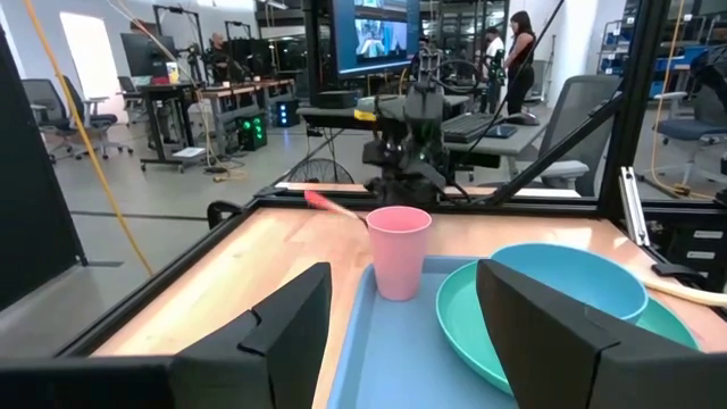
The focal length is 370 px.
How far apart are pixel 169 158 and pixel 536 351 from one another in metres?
5.156

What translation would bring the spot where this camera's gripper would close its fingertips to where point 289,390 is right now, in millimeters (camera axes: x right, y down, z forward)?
(-25, 15, -41)

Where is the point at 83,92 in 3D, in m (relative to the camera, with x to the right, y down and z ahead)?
(-3.620, -1.481, 4.649)

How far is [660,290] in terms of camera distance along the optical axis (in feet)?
1.638

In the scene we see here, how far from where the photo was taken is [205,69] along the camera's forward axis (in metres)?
4.600

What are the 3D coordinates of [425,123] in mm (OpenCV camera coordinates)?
(91, -131, 568)

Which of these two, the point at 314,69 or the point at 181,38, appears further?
the point at 181,38

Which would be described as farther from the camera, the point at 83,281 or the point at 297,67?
the point at 297,67

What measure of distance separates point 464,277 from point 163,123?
5221 millimetres

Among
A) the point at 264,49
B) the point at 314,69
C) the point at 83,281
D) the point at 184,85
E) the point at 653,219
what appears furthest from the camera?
the point at 264,49

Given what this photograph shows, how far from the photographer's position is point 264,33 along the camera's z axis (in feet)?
17.001

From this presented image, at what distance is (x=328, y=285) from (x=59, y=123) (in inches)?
240.92

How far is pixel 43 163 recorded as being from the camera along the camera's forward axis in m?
2.106

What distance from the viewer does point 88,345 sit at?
41.1cm

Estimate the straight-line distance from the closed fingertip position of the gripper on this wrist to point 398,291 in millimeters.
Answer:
387

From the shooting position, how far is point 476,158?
107.0 cm

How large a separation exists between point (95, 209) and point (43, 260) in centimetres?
134.2

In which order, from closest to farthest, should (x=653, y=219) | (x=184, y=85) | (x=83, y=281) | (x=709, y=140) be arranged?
(x=653, y=219)
(x=83, y=281)
(x=709, y=140)
(x=184, y=85)

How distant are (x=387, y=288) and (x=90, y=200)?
13.275 ft

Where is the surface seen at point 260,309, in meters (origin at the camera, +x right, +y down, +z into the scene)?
(-0.022, 0.021, 0.075)

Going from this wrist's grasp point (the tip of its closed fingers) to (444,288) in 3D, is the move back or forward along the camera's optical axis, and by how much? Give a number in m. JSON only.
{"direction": "forward", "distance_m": 0.353}

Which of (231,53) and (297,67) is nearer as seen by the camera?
(231,53)

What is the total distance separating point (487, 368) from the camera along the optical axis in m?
0.366

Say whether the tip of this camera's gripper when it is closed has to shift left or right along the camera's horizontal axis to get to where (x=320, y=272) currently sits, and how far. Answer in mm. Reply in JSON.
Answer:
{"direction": "left", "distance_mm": 22}

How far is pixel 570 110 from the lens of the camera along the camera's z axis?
1863 mm

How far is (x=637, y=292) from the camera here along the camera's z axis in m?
0.376

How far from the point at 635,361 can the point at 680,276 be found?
0.642 metres
